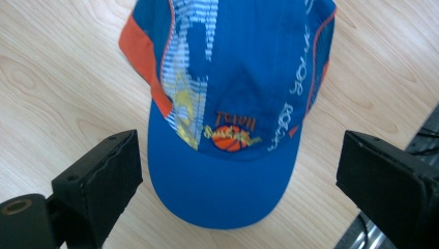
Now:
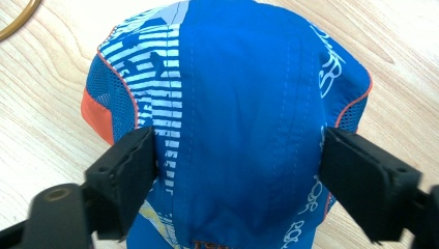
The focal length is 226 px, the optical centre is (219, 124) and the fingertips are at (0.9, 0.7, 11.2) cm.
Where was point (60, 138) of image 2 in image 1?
[95, 68]
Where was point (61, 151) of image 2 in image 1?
[95, 79]
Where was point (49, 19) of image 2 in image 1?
out of view
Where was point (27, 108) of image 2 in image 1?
[69, 43]
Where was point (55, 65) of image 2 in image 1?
[93, 9]
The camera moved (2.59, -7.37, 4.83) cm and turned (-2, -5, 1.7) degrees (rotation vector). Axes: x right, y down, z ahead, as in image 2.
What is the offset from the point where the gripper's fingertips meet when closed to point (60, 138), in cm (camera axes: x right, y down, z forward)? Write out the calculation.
Match in image 1: (95, 68)
Lens distortion: small
Without the rotation = (95, 68) rotated by (2, 5, -1.7) degrees = (117, 65)
Shift in y = 65 - 138 = -73 px
Pixels from centre = 65 - 124 = -59 px
Depth = (focal length * move down - pixels from centre * move ahead) / shift = (226 * (-7.37) - (-59) * 4.83) / (-73) = (-1665.62 - (-284.97)) / (-73) = -1380.65 / (-73) = 18.9 cm
Right of the camera = (x - centre x) * depth / focal length = (60 - 219) * 18.9 / 226 = -13.3 cm
Down from the camera = (y - centre y) * depth / focal length = (138 - 124) * 18.9 / 226 = 1.2 cm
From the fingertips = (right, down, depth) - fingertips = (-13.3, 1.2, 18.9) - (0.9, 0.7, 11.2) = (-14.2, 0.5, 7.7) cm
If I closed now, would that point be between the fingertips? no
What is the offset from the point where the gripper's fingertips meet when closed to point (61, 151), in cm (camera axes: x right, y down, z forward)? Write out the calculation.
Match in image 1: (95, 79)
Lens distortion: small
Without the rotation = (95, 79) rotated by (2, 5, -1.7) degrees = (117, 76)
Shift in y = 76 - 151 = -75 px
Pixels from centre = 76 - 124 = -48 px
Depth = (focal length * move down - pixels from centre * move ahead) / shift = (226 * (-7.37) - (-48) * 4.83) / (-75) = (-1665.62 - (-231.84)) / (-75) = -1433.78 / (-75) = 19.1 cm
Right of the camera = (x - centre x) * depth / focal length = (61 - 219) * 19.1 / 226 = -13.4 cm
Down from the camera = (y - centre y) * depth / focal length = (151 - 124) * 19.1 / 226 = 2.3 cm
From the fingertips = (right, down, depth) - fingertips = (-13.4, 2.3, 19.1) - (0.9, 0.7, 11.2) = (-14.3, 1.6, 7.9) cm
If I closed now, would that point be between the fingertips? no
